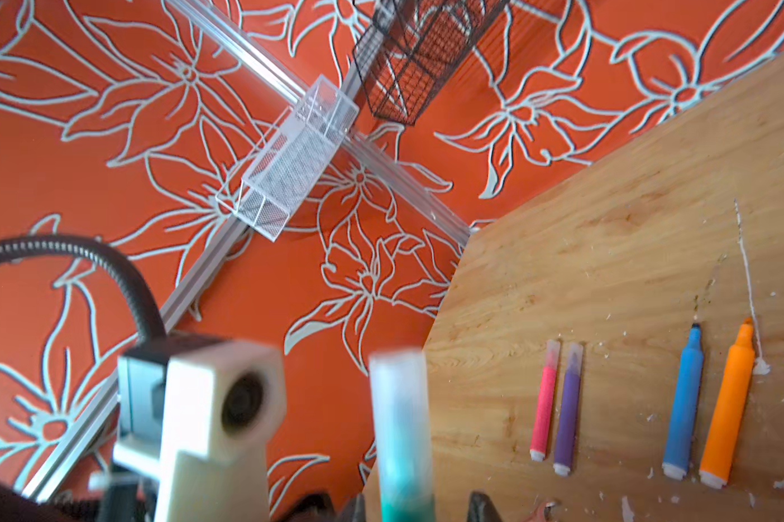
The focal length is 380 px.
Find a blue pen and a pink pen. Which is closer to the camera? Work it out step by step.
Blue pen: at (684, 404), depth ≈ 29.2 cm
Pink pen: at (543, 404), depth ≈ 40.9 cm
Compare the depths: 29.2 < 40.9
Answer: blue pen
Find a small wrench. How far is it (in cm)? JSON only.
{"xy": [535, 520], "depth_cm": 35.1}
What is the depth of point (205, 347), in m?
0.13
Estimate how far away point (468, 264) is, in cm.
82.2
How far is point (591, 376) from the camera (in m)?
0.39
